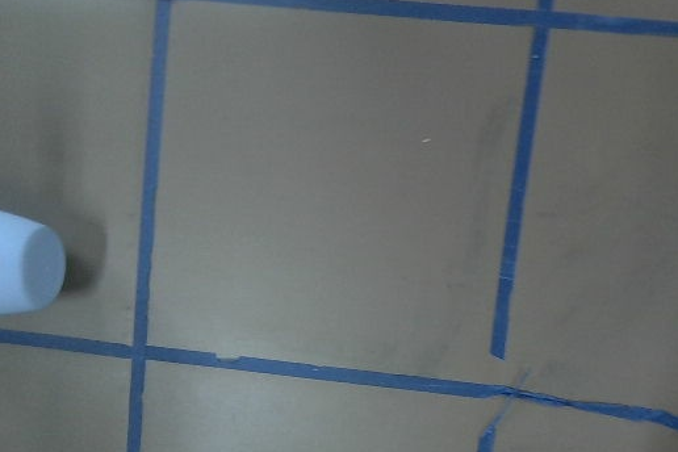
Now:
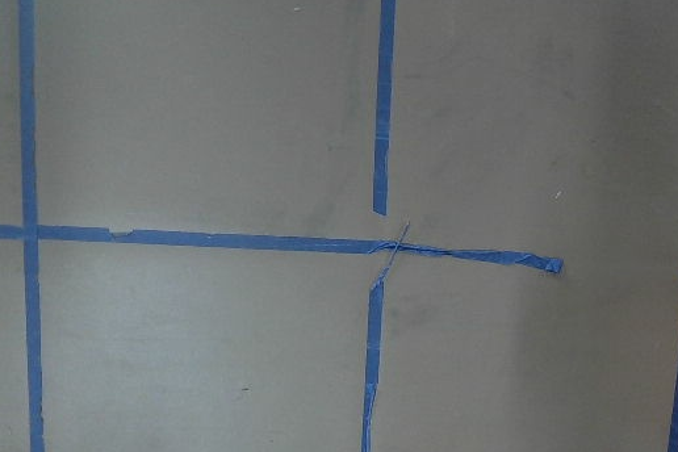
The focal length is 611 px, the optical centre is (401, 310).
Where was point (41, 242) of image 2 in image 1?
[148, 362]
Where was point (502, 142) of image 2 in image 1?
[640, 289]
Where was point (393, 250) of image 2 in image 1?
[509, 396]
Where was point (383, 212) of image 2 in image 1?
[500, 355]
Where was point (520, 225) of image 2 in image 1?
[654, 379]
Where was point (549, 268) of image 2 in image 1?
out of view
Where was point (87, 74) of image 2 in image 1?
[206, 198]
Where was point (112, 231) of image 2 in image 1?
[218, 357]
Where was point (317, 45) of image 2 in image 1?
[443, 178]
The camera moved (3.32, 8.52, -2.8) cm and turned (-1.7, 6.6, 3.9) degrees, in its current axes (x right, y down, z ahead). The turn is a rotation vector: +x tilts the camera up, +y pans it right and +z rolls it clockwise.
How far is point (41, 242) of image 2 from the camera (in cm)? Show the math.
Same point in image 1: (148, 362)
Lens distortion: small
Corrected for the turn = (148, 362) rotated by (1.7, -6.6, -3.9) degrees = (66, 367)
Shift in y = 367 - 242 = 125 px
Pixels from centre = 367 - 310 = 57 px
Depth = (focal length * move down - pixels from centre * move ahead) / shift = (611 * 8.52 - 57 * (-2.8)) / 125 = (5205.72 - (-159.6)) / 125 = 5365.32 / 125 = 42.9 cm
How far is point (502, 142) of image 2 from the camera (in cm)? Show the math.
Same point in image 1: (640, 289)
Lens distortion: small
Corrected for the turn = (640, 289) rotated by (1.7, -6.6, -3.9) degrees = (560, 259)
Shift in y = 259 - 142 = 117 px
Pixels from centre = 259 - 310 = -51 px
Depth = (focal length * move down - pixels from centre * move ahead) / shift = (611 * 8.52 - (-51) * (-2.8)) / 117 = (5205.72 - 142.8) / 117 = 5062.92 / 117 = 43.3 cm
